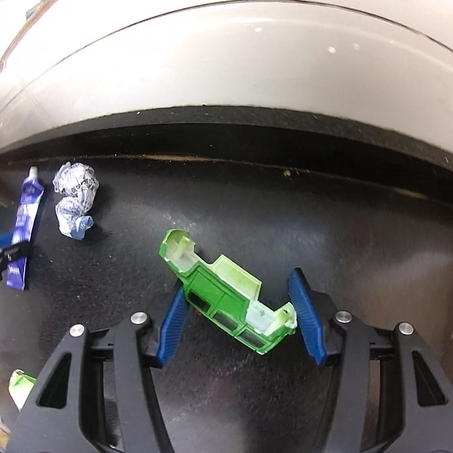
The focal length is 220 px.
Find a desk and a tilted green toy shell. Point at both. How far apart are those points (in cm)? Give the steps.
Desk: pixel (348, 256), depth ~ 13.0 cm
Tilted green toy shell: pixel (225, 291), depth ~ 9.8 cm
Difference in the image plane ~ 7.6 cm
Depth difference = 13.0 - 9.8 = 3.2 cm
Straight-line distance = sqrt(difference in the image plane**2 + depth difference**2) = sqrt(7.6**2 + 3.2**2) = 8.2 cm
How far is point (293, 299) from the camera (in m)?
0.109
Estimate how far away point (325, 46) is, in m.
0.101
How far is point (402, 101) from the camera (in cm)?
11.4
